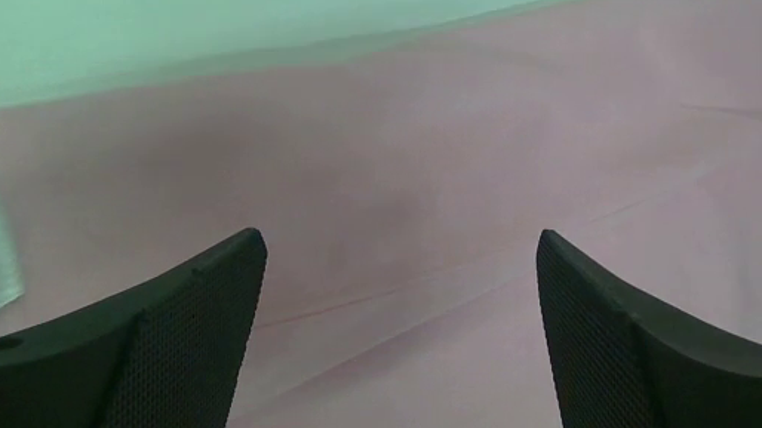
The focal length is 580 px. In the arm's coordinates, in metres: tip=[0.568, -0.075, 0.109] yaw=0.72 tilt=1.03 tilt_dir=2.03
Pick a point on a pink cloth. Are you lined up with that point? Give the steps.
Pink cloth: pixel (621, 122)
Spot straight below the gripper: (317, 237)
Offset right in the image ≈ 0.153 m
Offset up in the image ≈ 0.058 m
Image right, in the arm's axes = (cos(yaw), sin(yaw)) = (cos(0.72), sin(0.72)) = (0.752, 0.659)
Image up, in the arm's axes = (-sin(yaw), cos(yaw)) = (-0.659, 0.752)
Move = offset right × image right + offset up × image up = 0.153 × (0.752, 0.659) + 0.058 × (-0.659, 0.752) = (0.077, 0.144) m
Goal = tip + move = (0.568, -0.075) + (0.077, 0.144) = (0.645, 0.069) m
Distance to move = √(0.077² + 0.144²) = 0.163 m
Lined up (within 0.02 m)? 0.163 ≥ 0.02, so no
